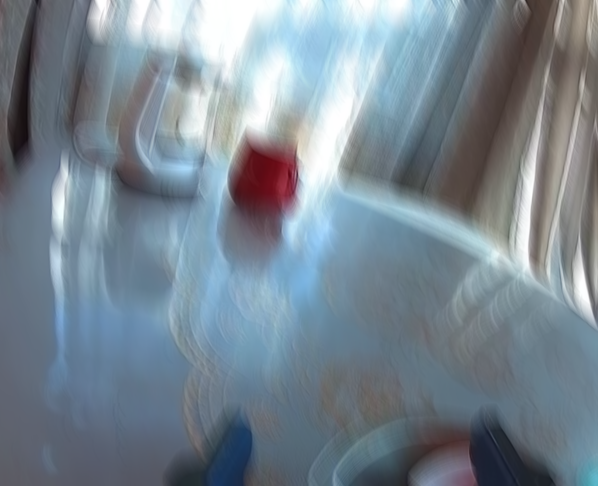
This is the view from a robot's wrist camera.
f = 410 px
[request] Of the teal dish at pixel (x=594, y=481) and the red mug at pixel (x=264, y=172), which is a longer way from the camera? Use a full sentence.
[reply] Checking the teal dish at pixel (x=594, y=481) against the red mug at pixel (x=264, y=172), the farther from the camera turns out to be the red mug.
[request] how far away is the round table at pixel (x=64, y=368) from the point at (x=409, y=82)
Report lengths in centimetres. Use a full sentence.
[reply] distance from the point at (x=409, y=82) to the round table at pixel (x=64, y=368) is roughly 116.4 centimeters
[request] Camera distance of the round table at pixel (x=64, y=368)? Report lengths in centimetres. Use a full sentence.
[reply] The round table at pixel (x=64, y=368) appears at a camera distance of 21.4 centimeters.
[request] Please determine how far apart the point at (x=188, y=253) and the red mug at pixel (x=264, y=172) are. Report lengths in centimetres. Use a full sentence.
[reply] The distance of the point at (x=188, y=253) from the red mug at pixel (x=264, y=172) is about 19.4 centimeters.
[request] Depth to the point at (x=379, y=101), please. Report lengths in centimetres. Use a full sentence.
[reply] The depth of the point at (x=379, y=101) is 113.4 centimeters.
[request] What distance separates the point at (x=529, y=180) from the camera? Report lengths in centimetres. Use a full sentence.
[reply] The camera sees the point at (x=529, y=180) at a depth of 104.0 centimeters.
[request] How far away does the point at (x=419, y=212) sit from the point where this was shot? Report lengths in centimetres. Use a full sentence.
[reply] The range from the camera to the point at (x=419, y=212) is 89.4 centimeters.
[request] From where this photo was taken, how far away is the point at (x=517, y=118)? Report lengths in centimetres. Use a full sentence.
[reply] The z-distance from the camera to the point at (x=517, y=118) is 103.3 centimeters.
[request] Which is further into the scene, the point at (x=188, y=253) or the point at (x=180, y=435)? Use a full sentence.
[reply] Of the point at (x=188, y=253) and the point at (x=180, y=435), the camera is farther from the point at (x=188, y=253).
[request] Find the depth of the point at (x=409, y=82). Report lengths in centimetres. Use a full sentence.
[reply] The distance between the camera and the point at (x=409, y=82) comes out to 112.9 centimeters.
